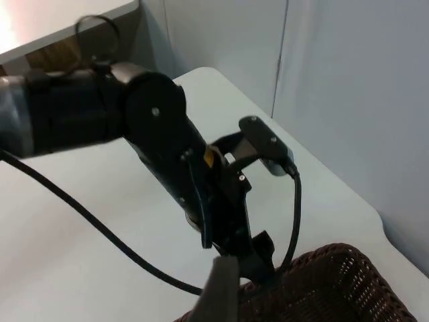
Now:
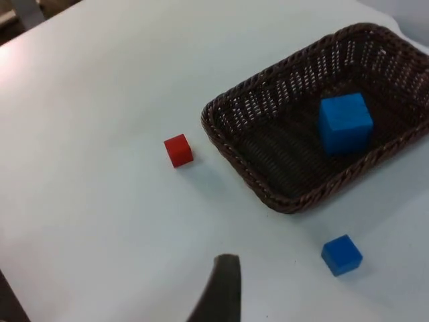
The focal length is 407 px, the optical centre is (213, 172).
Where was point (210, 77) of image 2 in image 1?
[185, 256]
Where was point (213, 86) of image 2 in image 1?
[187, 269]
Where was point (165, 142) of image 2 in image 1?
out of view
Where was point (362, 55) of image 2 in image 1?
[339, 273]
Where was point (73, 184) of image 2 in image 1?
out of view
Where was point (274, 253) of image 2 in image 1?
out of view
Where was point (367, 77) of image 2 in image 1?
[342, 294]
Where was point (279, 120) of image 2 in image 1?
out of view
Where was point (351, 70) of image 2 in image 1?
[326, 282]
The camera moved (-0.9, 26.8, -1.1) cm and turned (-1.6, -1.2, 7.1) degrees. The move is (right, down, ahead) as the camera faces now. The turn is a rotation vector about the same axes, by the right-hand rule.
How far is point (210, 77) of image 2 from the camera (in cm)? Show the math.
In image 1: (185, 256)
Lens distortion: small
Corrected for the turn = (185, 256) rotated by (1.6, 1.2, -7.1) degrees = (203, 246)
Shift in y = 246 − 77 = 169 px
Pixels from centre = 246 − 172 = 74 px
Depth = (focal length × move down − pixels from centre × move ahead) ÷ shift = (407 × 26.8 − 74 × (-1.1)) ÷ 169 = (10907.6 − (-81.4)) ÷ 169 = 10989 ÷ 169 = 65.0 cm
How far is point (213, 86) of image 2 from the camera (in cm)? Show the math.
In image 1: (187, 269)
Lens distortion: small
Corrected for the turn = (187, 269) rotated by (1.6, 1.2, -7.1) degrees = (207, 259)
Shift in y = 259 − 86 = 173 px
Pixels from centre = 259 − 172 = 87 px
Depth = (focal length × move down − pixels from centre × move ahead) ÷ shift = (407 × 26.8 − 87 × (-1.1)) ÷ 173 = (10907.6 − (-95.7)) ÷ 173 = 11003.3 ÷ 173 = 63.6 cm
